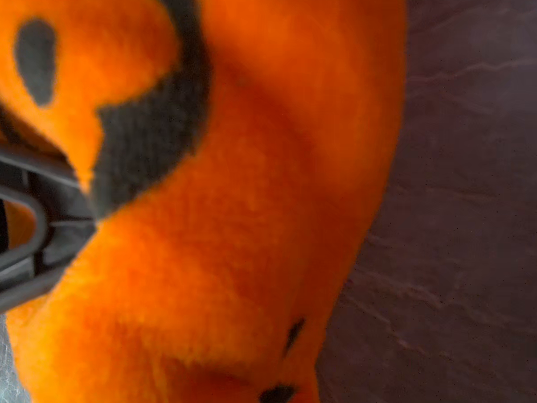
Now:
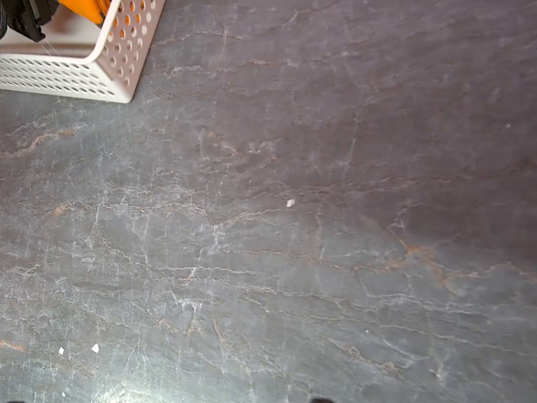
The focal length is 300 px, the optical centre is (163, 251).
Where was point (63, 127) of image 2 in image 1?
out of view
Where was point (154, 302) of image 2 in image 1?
hidden
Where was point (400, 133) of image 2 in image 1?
out of view
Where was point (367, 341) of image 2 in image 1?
out of view
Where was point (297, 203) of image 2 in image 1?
out of view
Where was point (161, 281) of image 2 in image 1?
hidden
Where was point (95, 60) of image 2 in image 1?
out of view
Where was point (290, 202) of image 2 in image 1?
out of view
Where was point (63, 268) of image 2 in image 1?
hidden
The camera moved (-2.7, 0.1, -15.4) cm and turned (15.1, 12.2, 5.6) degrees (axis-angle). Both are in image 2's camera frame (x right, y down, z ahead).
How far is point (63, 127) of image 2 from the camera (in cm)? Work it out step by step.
In image 1: out of view, so can't triangulate
Depth ≈ 40.6 cm
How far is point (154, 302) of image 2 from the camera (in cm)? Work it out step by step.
In image 1: hidden, so can't triangulate
Depth ≈ 31.0 cm
